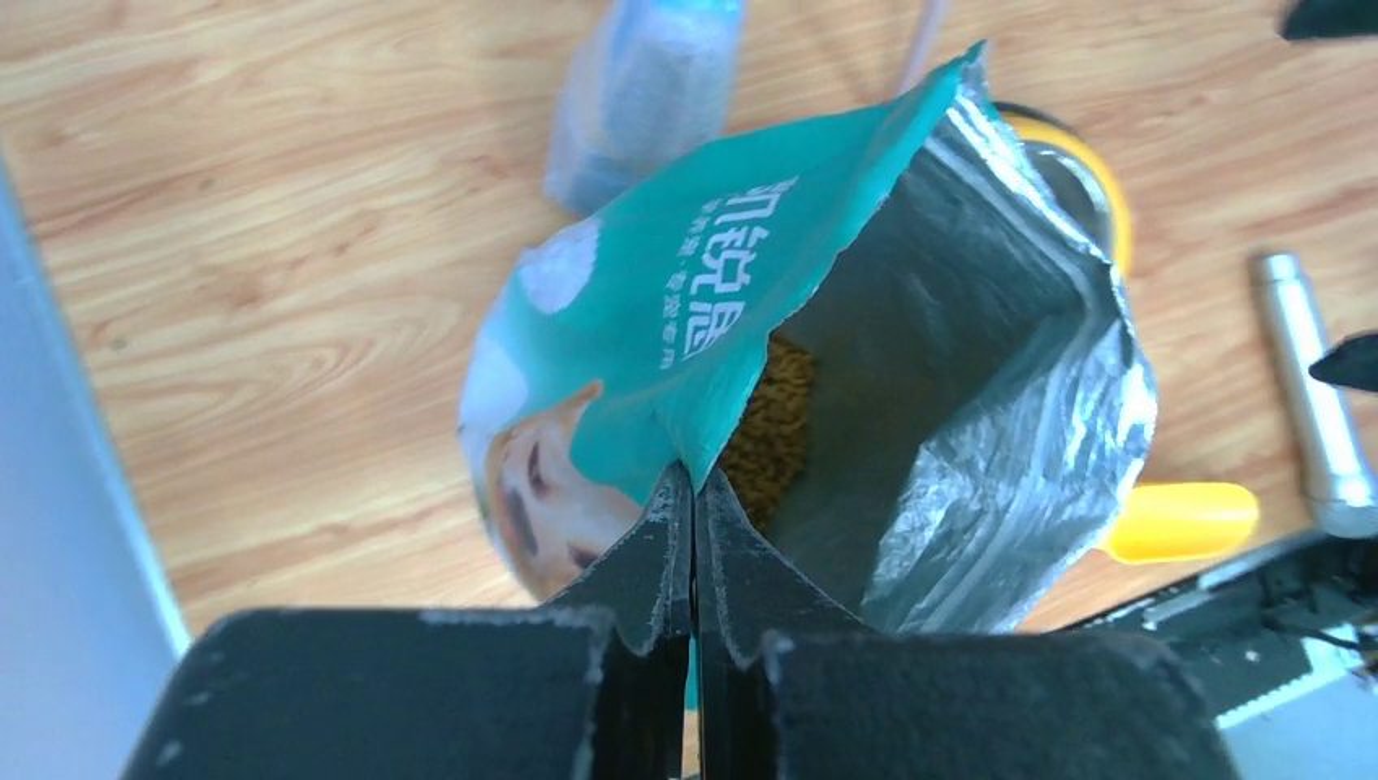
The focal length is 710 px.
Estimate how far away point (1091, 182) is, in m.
0.50
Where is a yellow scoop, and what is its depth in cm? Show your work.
Pixel: (1183, 520)
Endpoints: (1179, 483), (1179, 559)
Apparent span = 559 - 483 = 76 px
True span ≈ 5.9 cm
Distance = focal length × true span / apparent span = 710 × 5.9 / 76 = 55.1 cm
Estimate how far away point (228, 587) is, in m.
0.47
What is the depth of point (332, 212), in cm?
46.9
